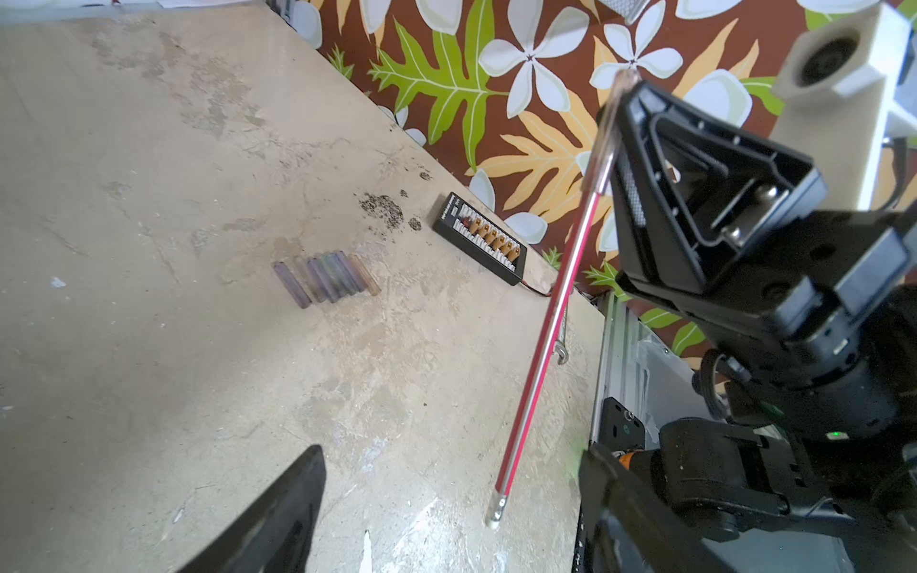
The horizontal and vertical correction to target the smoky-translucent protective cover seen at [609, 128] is 64mm to the right and 82mm up.
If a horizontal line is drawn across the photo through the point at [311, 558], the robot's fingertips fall above it.
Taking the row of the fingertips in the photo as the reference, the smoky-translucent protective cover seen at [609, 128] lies above it.
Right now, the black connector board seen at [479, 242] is 362mm from the gripper tips.
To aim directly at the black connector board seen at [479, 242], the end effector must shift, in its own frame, down.
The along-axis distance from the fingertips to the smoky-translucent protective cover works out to 85mm.
